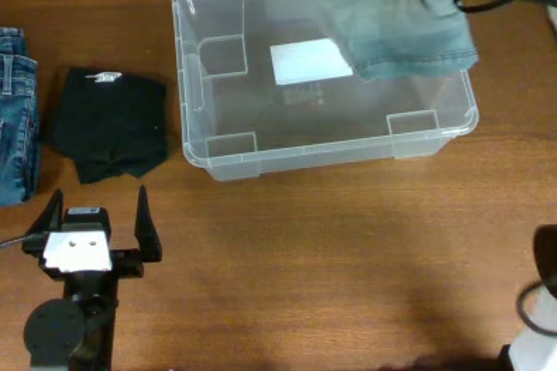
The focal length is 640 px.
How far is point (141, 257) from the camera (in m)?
0.748
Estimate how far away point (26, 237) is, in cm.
69.9
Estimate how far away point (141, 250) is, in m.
0.727
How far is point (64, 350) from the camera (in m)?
0.580
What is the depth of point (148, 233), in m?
0.705
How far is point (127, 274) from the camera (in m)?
0.733
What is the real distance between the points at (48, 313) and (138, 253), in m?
0.156
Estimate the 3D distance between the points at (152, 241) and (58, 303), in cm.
14.1
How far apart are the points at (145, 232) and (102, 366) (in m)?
0.141
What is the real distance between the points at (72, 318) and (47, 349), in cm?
3.3
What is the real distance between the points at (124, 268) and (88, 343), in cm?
12.0
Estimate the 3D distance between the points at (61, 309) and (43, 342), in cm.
3.1
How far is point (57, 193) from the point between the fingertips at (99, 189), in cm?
4.8
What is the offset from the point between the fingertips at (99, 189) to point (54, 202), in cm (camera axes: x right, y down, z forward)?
-4.5, 1.2, -2.3
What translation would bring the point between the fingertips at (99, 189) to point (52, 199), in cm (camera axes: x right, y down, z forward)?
-4.7, 0.9, -2.1
